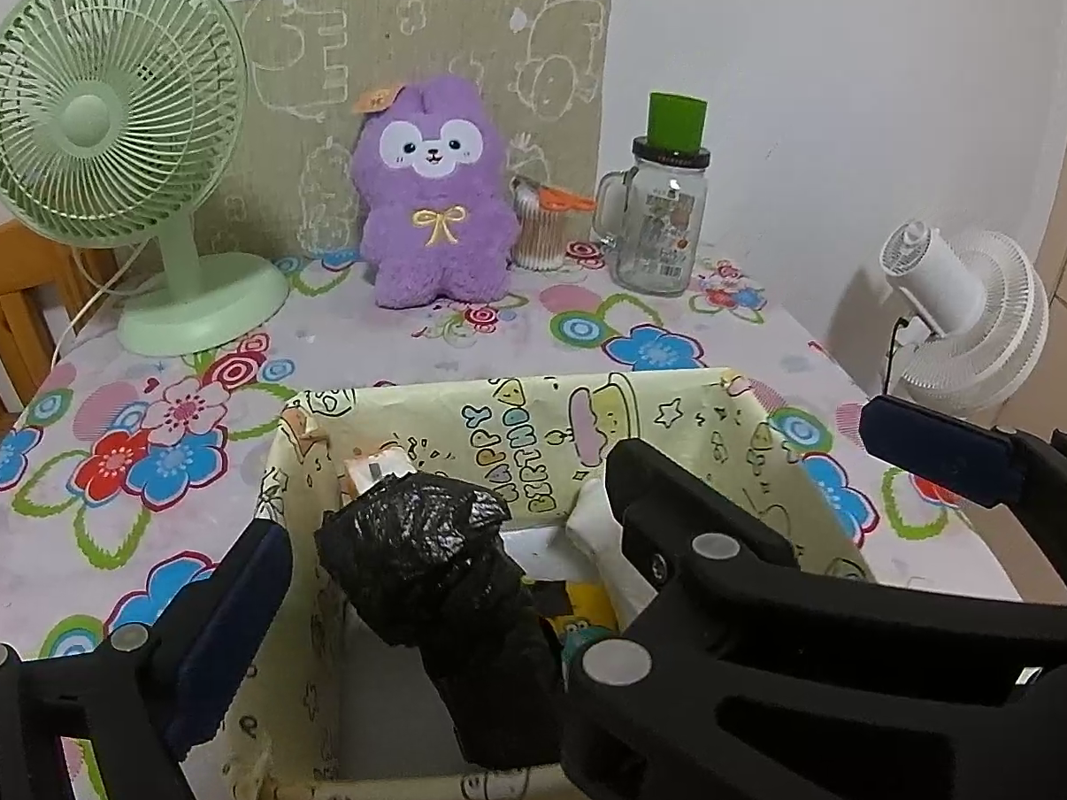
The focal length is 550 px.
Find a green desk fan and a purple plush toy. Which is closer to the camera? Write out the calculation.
Green desk fan: pixel (111, 88), depth ≈ 24.2 cm
Purple plush toy: pixel (430, 159), depth ≈ 43.7 cm
Comparison: 24.2 < 43.7
Closer: green desk fan
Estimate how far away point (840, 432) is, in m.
0.340
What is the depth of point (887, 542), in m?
0.258
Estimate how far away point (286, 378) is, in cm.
38.3
